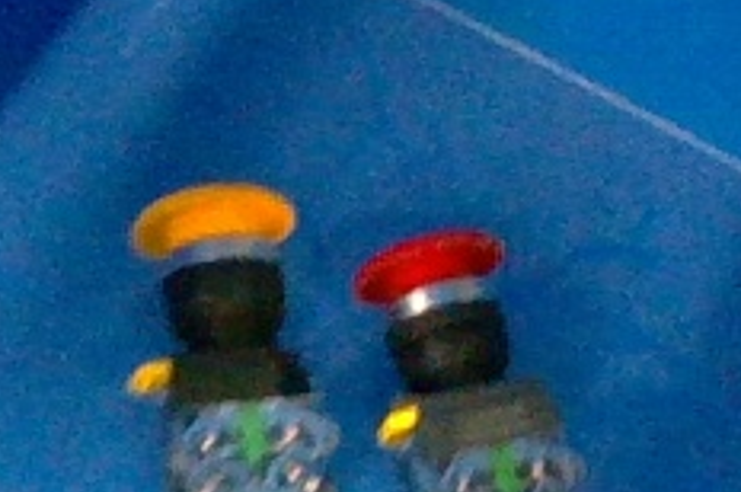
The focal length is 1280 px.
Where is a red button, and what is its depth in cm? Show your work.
Location: (439, 257)
Edges: (357, 285), (500, 240)
Apparent size = √((500 - 357)² + (285 - 240)²) = 150 px
Physical size ≈ 3.9 cm
Distance from the camera = focal length × physical size / apparent size = 1280 × 3.9 / 150 = 33.3 cm
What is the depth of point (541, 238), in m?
0.36
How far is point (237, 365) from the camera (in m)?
0.31
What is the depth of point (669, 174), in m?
0.38
